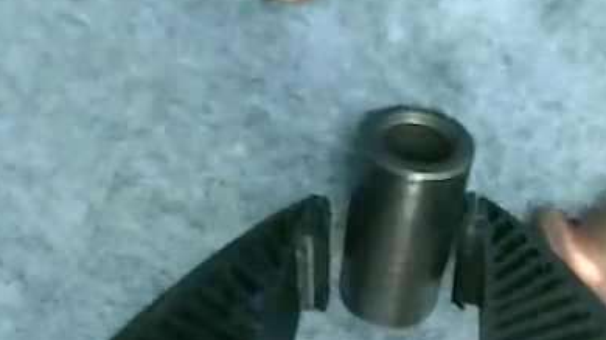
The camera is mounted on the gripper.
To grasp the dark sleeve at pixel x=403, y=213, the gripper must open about 1.7 centimetres.
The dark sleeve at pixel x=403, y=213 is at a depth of 9.9 centimetres.
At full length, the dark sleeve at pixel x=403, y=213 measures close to 3.5 centimetres.
